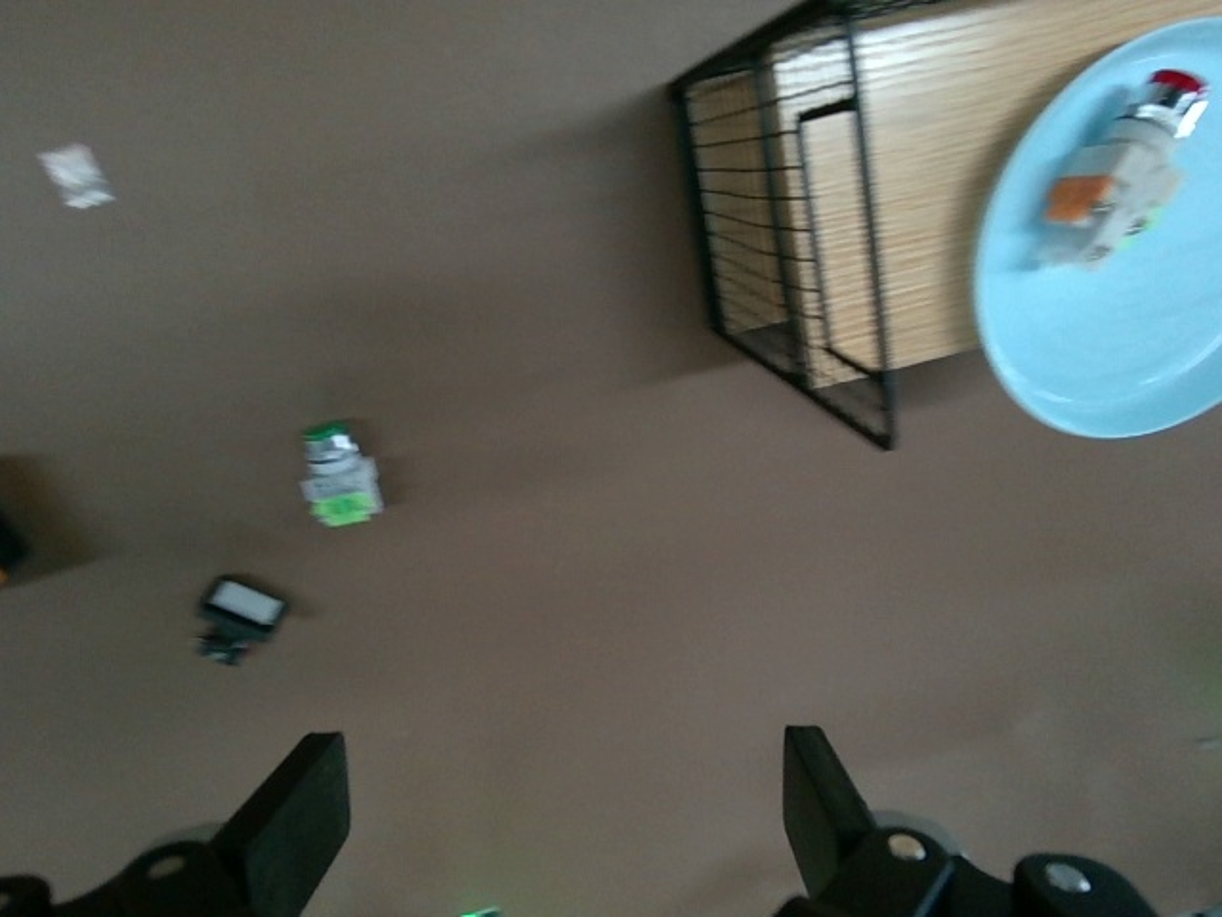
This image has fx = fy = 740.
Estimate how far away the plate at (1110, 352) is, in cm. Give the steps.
Real span ≈ 17.6 cm
Edge pixels: (1097, 63), (1097, 436)
Apparent span = 436 - 63 = 373 px
Distance from the camera = focal length * real span / apparent span = 740 * 17.6 / 373 = 34.9 cm
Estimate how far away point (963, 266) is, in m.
0.35
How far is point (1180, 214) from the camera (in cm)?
34.6
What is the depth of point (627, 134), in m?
0.45
